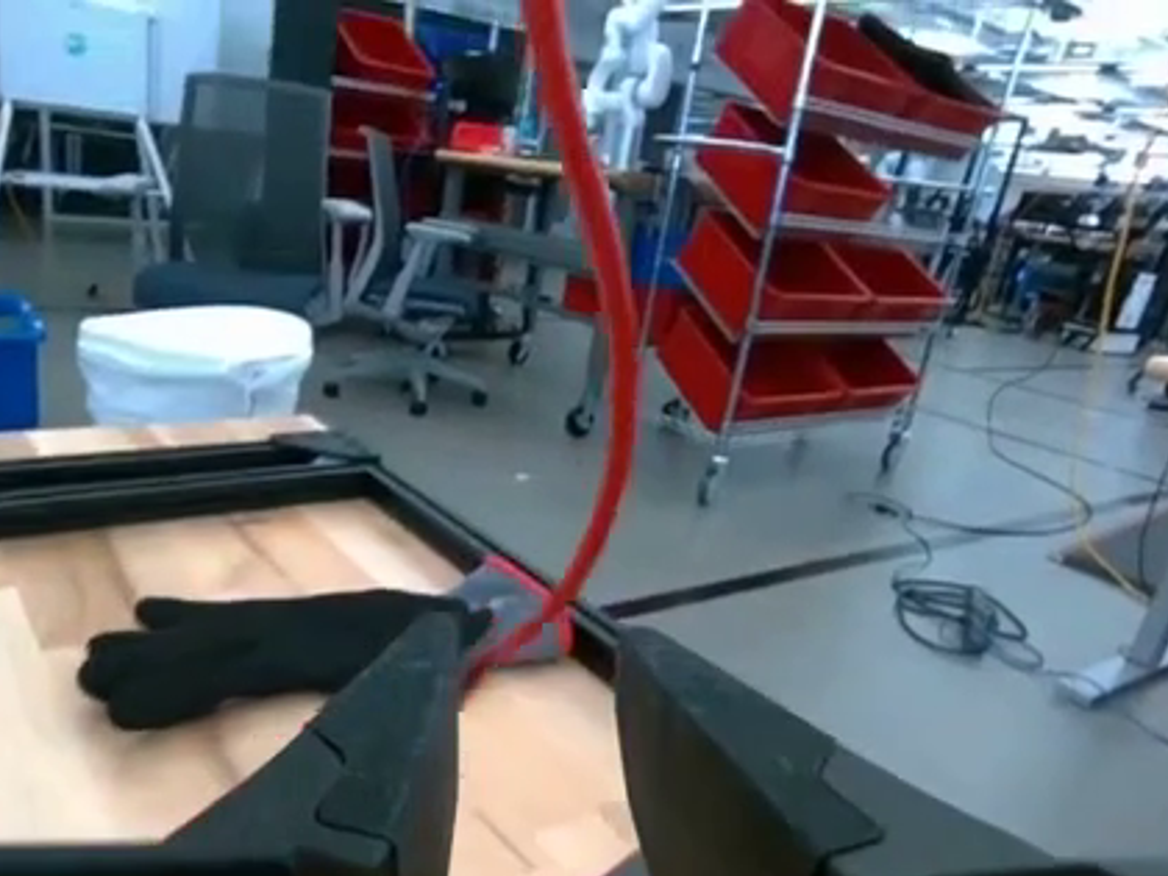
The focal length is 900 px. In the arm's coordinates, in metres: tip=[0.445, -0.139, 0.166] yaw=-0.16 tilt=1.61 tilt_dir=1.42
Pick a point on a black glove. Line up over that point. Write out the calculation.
Black glove: pixel (260, 654)
Spot straight below the gripper: below the image
Offset right in the image ≈ -0.085 m
Offset up in the image ≈ 0.252 m
Image right, in the arm's axes = (cos(yaw), sin(yaw)) = (cos(-0.16), sin(-0.16)) = (0.987, -0.159)
Image up, in the arm's axes = (-sin(yaw), cos(yaw)) = (0.159, 0.987)
Move = offset right * image right + offset up * image up = -0.085 * (0.987, -0.159) + 0.252 * (0.159, 0.987) = (-0.044, 0.262) m
Goal = tip + move = (0.445, -0.139) + (-0.044, 0.262) = (0.401, 0.123) m
Distance to move = sqrt((-0.044)^2 + 0.262^2) = 0.266 m
Lined up before moving (within 0.02 m)? 0.266 >= 0.02, so no
